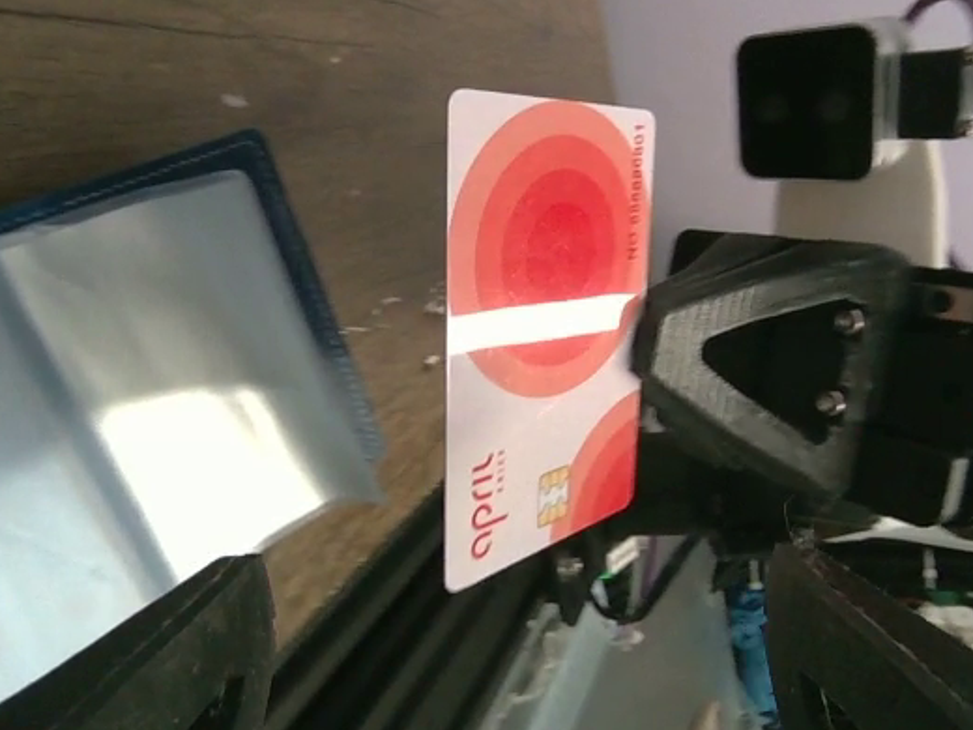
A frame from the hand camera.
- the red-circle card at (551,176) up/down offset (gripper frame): Up by 0.042 metres
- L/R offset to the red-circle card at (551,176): Right by 0.006 metres
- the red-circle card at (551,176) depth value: 0.127 metres
